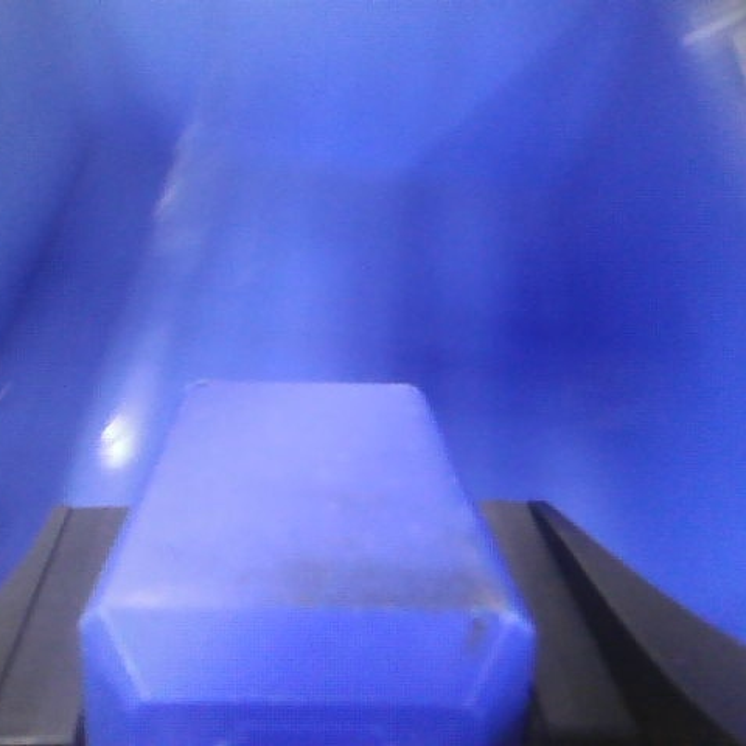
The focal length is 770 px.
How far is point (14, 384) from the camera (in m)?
0.392
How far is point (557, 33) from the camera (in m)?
0.431
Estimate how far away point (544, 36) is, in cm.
43.2
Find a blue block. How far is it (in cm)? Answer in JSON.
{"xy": [305, 586], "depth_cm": 7.2}
